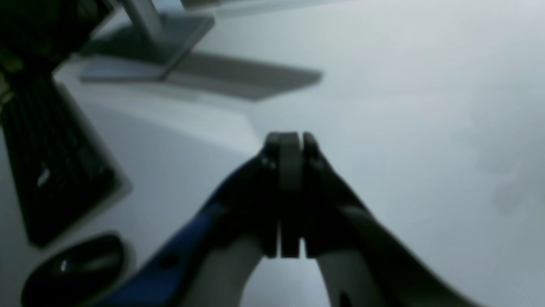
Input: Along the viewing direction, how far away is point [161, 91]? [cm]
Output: 55.3
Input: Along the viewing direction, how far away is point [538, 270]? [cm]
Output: 20.2
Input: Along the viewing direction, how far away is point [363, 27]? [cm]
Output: 49.7
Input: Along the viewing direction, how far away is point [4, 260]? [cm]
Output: 39.7
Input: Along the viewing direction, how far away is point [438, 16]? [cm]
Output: 44.8
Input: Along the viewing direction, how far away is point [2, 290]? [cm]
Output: 36.3
